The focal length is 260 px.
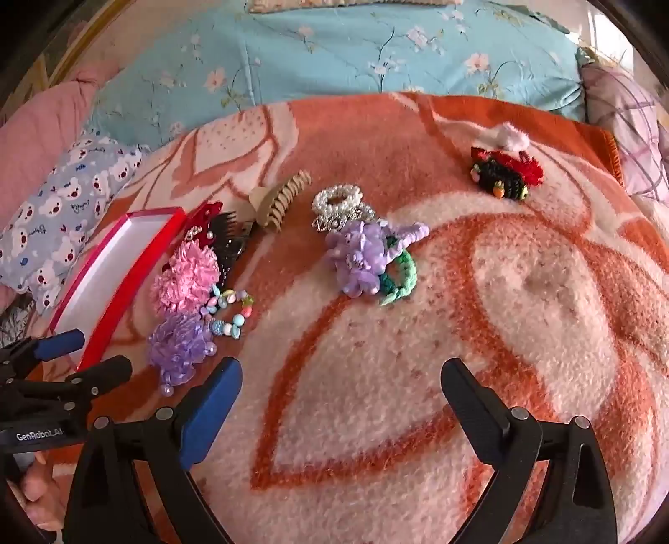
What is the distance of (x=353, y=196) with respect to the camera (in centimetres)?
26.8

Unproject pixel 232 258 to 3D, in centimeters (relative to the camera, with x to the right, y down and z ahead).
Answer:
(-11.0, -3.0, 25.0)

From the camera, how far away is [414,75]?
1.331 ft

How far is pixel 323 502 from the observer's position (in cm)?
9.9

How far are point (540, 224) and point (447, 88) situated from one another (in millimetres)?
437

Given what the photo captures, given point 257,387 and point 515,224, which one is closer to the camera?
point 257,387

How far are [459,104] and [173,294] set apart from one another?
0.597 metres

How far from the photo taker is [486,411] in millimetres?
67

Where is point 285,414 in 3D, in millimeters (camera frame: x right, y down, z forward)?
(-32, 75, 137)

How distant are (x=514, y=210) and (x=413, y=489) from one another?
10.57 inches

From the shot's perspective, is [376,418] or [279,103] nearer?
[376,418]

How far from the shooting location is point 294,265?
234 mm

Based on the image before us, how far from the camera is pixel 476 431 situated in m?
0.070

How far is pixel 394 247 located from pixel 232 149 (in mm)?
455

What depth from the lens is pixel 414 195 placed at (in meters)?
0.264

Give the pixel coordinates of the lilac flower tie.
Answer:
[360, 255]

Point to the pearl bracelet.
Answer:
(339, 205)

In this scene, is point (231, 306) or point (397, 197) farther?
point (397, 197)

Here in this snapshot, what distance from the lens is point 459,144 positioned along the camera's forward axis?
0.318 meters
